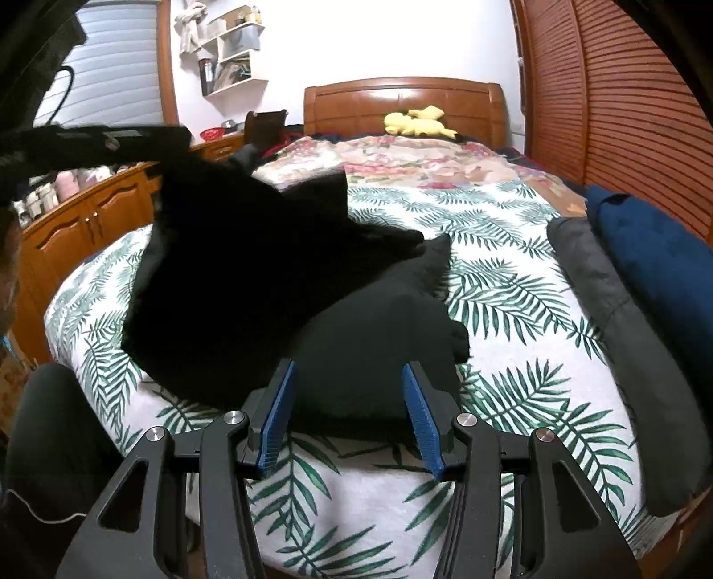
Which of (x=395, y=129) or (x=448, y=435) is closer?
(x=448, y=435)

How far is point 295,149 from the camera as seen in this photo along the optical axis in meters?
1.52

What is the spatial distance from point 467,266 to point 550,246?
0.514 feet

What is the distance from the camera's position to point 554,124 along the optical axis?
82.6cm

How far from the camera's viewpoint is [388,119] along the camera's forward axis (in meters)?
1.48

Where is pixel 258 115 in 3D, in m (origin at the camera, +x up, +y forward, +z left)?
(1.010, 1.228, 0.503)

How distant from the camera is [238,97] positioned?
71.08 inches

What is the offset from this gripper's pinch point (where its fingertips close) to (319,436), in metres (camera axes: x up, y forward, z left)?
(-0.054, 0.030, 0.020)

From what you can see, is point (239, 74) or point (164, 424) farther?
point (239, 74)

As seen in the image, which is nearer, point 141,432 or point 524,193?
point 141,432

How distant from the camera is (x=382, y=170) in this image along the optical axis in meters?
0.95

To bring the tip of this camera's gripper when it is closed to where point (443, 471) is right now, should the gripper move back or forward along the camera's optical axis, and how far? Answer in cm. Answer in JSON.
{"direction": "back", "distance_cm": 7.0}

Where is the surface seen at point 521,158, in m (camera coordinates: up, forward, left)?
(0.744, 1.127, -0.933)

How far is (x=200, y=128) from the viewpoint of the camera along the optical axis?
1731mm

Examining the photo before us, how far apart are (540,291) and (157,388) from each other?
1.362 feet

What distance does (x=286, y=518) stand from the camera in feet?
0.41

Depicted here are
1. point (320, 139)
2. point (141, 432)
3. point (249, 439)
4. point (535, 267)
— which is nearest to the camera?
point (249, 439)

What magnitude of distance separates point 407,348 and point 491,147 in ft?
6.38

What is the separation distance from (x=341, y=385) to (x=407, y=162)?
115.1 centimetres

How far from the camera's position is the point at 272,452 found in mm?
69

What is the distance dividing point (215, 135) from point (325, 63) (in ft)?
3.38

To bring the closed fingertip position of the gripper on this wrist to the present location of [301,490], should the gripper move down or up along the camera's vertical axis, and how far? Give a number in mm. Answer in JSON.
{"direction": "down", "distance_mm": 84}

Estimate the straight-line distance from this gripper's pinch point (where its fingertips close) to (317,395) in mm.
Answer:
22

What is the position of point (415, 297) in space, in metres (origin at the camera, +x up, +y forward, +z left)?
(-0.001, 0.152, -0.038)

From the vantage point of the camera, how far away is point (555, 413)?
13.9cm

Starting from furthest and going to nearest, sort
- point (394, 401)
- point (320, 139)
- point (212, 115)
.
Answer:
point (212, 115) > point (320, 139) > point (394, 401)

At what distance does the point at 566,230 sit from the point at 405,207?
351 mm
